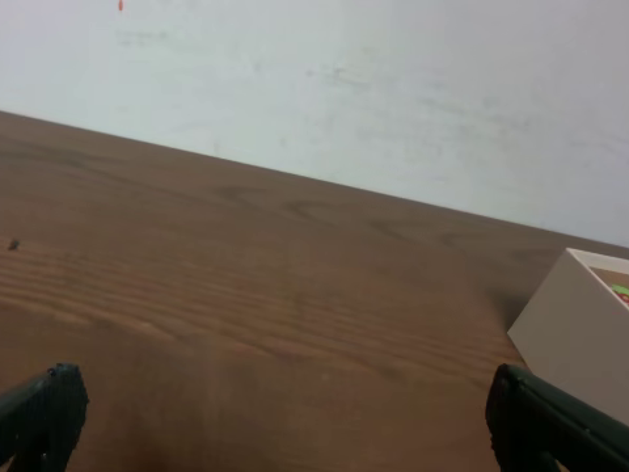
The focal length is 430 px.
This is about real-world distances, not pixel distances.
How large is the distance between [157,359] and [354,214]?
1.100 ft

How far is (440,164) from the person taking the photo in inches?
24.29

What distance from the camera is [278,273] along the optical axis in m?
0.414

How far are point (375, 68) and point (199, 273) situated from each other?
1.130 ft

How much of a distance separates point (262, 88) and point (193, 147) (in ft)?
0.427

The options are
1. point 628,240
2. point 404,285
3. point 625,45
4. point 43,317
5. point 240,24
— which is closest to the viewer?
point 43,317

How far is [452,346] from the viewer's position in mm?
392

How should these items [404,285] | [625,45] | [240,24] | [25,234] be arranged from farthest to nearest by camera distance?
[625,45]
[240,24]
[404,285]
[25,234]

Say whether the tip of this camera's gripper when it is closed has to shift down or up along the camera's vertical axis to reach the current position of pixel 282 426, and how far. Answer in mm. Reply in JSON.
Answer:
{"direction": "down", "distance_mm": 90}

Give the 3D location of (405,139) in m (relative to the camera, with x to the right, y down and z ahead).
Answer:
(0.123, -0.132, 0.595)

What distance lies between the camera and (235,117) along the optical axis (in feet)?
1.873

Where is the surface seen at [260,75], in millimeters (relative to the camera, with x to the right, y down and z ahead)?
(-71, -206, 543)

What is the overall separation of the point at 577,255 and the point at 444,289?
0.133m

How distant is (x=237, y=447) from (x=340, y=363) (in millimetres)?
109

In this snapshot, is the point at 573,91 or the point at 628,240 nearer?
the point at 573,91

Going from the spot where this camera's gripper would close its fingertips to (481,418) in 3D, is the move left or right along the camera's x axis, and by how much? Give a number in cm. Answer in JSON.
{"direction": "right", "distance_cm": 13.4}

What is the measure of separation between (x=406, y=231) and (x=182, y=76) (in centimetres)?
35.3

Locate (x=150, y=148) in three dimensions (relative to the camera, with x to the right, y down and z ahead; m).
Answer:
(-0.228, -0.121, 0.572)

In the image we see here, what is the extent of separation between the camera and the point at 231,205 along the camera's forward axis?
498 millimetres

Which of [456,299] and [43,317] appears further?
[456,299]

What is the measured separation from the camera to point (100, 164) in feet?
1.635

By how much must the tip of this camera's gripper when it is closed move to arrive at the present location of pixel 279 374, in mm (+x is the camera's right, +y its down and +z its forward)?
(-17, 67, 216)

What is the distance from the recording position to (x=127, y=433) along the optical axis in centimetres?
24.1

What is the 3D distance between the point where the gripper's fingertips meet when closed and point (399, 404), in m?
0.252

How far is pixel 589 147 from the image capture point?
2.004 feet

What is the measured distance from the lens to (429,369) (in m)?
0.359

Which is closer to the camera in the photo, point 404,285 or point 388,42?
point 404,285
